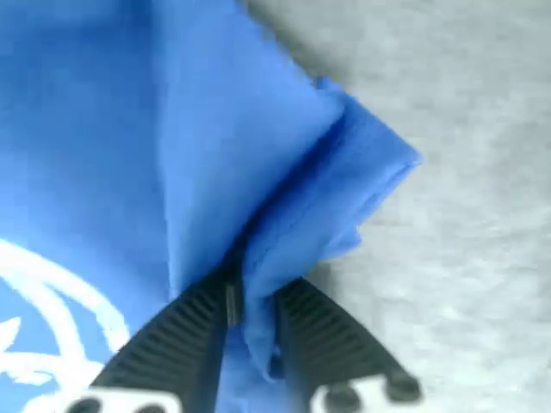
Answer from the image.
<question>How far is the blue shirt at x=104, y=129 from where the picture was taken? Tell me briefly.</question>
<answer>The blue shirt at x=104, y=129 sits about 11.4 centimetres away.</answer>
<question>How much distance separates the camera from the surface at x=396, y=247? Tell me briefly.</question>
<answer>Approximately 14.0 centimetres.</answer>
<question>what is distance of the surface at x=319, y=360 to the camera
Tell me briefly.</question>
<answer>Roughly 8.7 centimetres.</answer>
<question>From this vantage point, how far off is the surface at x=41, y=21? Tell me briefly.</question>
<answer>It's 10.0 centimetres away.</answer>
<question>I want to know how far the surface at x=448, y=332 is from the camera. Tell me briefly.</question>
<answer>Estimated at 15.2 centimetres.</answer>
<question>At what distance from the camera does the surface at x=510, y=68 appear? Tell me briefly.</question>
<answer>It's about 11.7 centimetres away.</answer>
